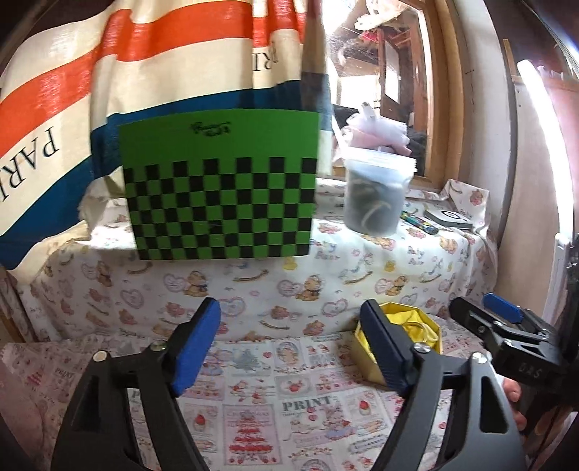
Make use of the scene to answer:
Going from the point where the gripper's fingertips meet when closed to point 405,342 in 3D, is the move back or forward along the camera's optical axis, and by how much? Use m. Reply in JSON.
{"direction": "back", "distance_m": 0.054}

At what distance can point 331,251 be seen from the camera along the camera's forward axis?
0.784 ft

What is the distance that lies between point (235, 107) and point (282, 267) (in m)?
0.206

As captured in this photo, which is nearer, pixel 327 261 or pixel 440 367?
pixel 440 367

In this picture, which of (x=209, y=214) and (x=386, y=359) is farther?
(x=209, y=214)

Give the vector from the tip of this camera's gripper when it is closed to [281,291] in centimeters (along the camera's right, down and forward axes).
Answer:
(-0.7, 2.1, 12.0)

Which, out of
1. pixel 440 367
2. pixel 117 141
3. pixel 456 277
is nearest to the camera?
pixel 440 367

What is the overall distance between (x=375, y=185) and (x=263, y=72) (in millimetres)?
222

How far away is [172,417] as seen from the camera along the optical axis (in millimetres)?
39

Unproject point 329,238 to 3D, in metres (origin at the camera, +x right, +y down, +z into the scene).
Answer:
(0.047, -0.004, 0.245)

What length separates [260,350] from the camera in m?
0.261

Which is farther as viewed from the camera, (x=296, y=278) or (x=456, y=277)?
(x=456, y=277)

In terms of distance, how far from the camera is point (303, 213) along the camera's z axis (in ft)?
0.631

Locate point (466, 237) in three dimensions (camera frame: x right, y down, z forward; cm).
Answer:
(29.2, -0.7, 27.8)

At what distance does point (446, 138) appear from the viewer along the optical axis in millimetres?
357

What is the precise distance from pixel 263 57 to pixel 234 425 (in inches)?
18.02

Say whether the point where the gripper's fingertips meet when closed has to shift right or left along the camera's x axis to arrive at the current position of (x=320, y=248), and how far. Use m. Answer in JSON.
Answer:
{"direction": "right", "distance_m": 0.035}

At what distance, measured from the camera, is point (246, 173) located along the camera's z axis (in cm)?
16.8

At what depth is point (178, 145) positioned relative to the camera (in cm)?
14.7

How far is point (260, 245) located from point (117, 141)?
0.201m

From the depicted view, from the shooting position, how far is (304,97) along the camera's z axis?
201 mm

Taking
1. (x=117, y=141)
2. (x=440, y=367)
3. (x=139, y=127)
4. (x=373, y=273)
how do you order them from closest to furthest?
(x=440, y=367), (x=139, y=127), (x=117, y=141), (x=373, y=273)

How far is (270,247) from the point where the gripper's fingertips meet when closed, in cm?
7.9

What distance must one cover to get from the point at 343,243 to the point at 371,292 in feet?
0.298

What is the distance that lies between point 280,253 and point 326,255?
60 millimetres

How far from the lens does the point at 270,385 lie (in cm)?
21.4

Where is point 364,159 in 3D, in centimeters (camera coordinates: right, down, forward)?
(8.5, -9.2, 22.6)
